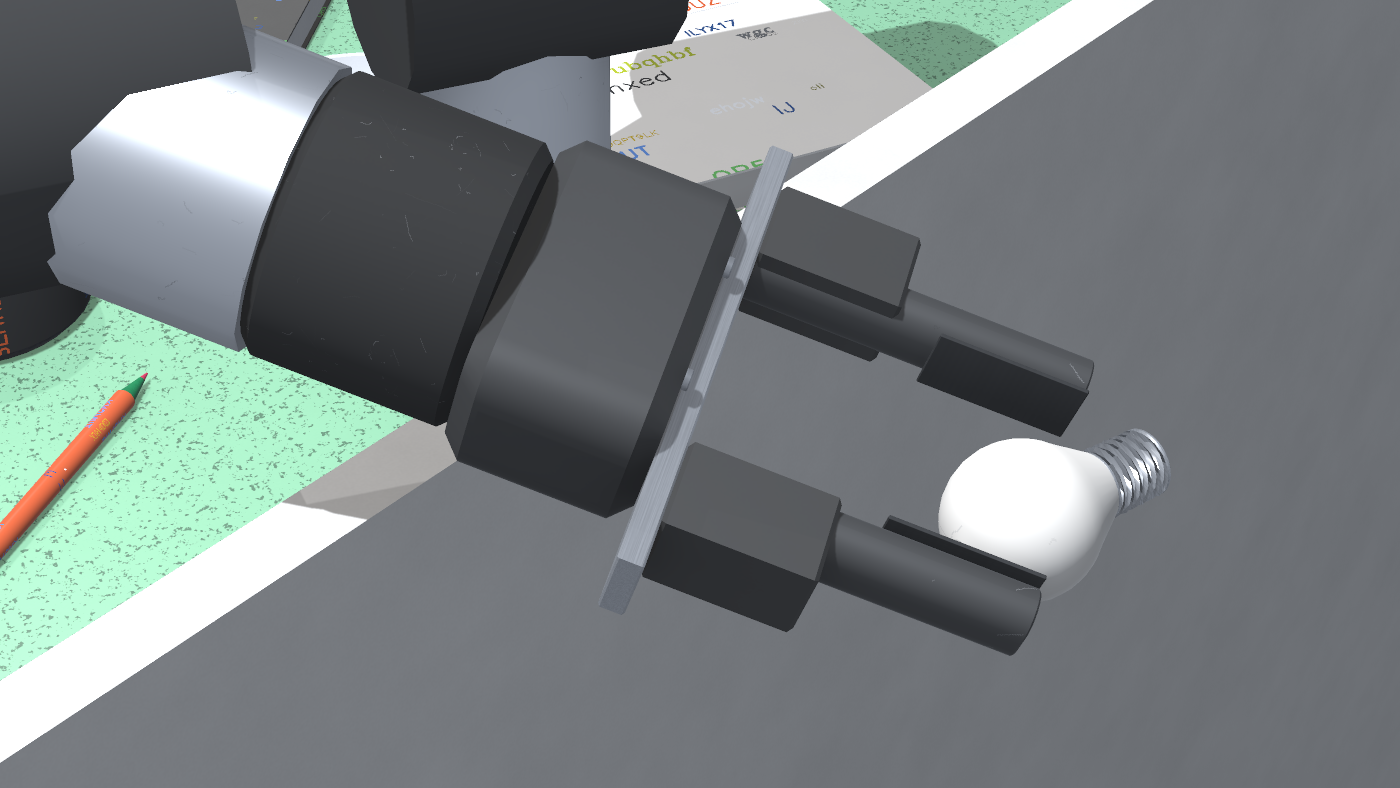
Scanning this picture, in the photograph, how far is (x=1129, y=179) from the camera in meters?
0.819

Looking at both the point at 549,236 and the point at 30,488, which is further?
the point at 30,488

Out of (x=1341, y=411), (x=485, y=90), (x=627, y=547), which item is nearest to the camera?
(x=627, y=547)

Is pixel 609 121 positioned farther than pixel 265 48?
Yes

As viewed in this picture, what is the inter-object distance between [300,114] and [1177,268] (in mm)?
456

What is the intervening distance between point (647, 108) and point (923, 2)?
7.46 inches

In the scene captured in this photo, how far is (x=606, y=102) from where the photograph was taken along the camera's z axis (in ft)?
2.724

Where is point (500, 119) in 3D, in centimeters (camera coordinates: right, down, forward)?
(-6.7, -9.2, 80.6)

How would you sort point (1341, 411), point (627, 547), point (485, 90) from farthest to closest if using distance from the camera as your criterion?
point (1341, 411) → point (485, 90) → point (627, 547)

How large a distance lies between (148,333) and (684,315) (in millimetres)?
431

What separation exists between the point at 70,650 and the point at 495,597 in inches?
4.90

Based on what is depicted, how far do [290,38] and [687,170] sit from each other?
214mm

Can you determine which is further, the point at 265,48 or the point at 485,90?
the point at 485,90

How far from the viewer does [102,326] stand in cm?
90.3

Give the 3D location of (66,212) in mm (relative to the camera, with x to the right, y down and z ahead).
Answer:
(-133, -38, 506)

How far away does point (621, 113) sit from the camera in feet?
3.282

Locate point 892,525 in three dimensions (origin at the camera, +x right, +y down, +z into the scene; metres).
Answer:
(0.041, 0.028, 0.516)

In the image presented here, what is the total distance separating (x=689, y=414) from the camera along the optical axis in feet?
1.694

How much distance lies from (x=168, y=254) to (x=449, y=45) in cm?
27.7

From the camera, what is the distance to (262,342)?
51.8 centimetres

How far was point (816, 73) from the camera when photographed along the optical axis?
3.382ft

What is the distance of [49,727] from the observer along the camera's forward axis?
0.500 meters

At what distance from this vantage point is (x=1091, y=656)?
967 mm
